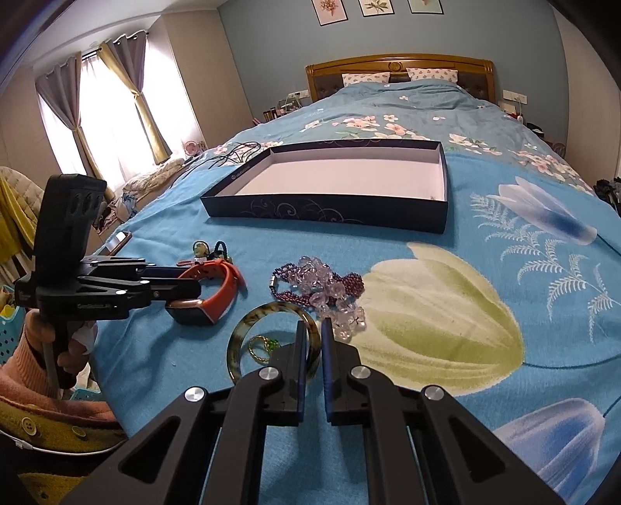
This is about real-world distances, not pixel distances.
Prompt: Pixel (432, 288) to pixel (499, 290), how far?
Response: Looks like 0.053 m.

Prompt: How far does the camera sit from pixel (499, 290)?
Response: Roughly 0.129 m.

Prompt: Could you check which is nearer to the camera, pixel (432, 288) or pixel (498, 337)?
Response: That's pixel (498, 337).

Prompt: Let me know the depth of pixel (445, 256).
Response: It's 0.165 m away.

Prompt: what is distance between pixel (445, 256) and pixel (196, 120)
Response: The distance is about 2.686 m.

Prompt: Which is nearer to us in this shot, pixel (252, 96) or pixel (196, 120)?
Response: Pretty sure it's pixel (196, 120).

